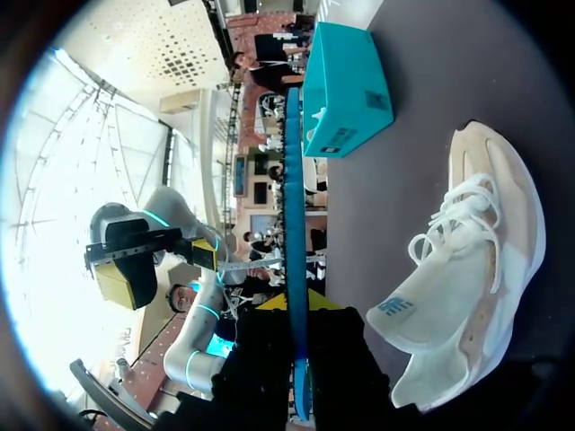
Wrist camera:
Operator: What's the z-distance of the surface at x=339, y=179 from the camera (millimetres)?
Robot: About 701 millimetres.
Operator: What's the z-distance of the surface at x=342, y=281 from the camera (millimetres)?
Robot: About 664 millimetres.
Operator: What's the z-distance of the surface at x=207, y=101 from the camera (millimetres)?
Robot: About 5710 millimetres.
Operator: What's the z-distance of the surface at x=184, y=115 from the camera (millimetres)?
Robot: About 5919 millimetres.
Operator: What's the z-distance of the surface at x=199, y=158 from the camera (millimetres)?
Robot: About 6758 millimetres.
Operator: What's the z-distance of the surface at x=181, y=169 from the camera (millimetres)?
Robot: About 6865 millimetres.
